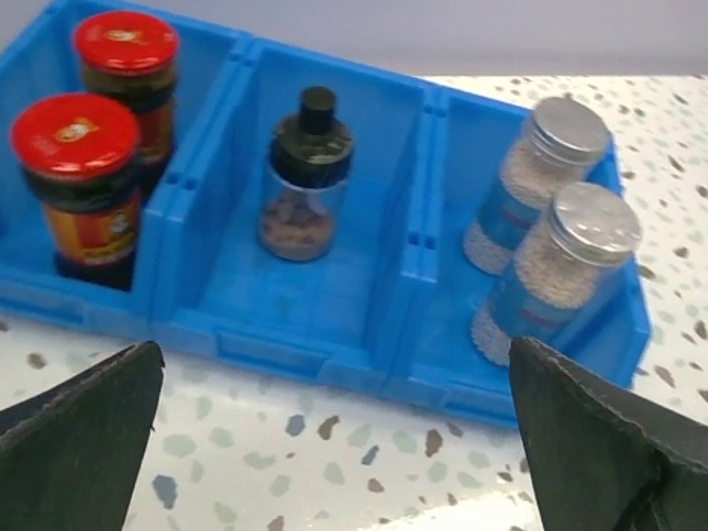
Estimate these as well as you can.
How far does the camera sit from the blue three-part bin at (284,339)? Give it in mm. 376 millimetres
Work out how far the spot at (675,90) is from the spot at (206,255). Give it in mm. 677 millimetres
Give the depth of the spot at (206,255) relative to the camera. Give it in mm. 430 millimetres
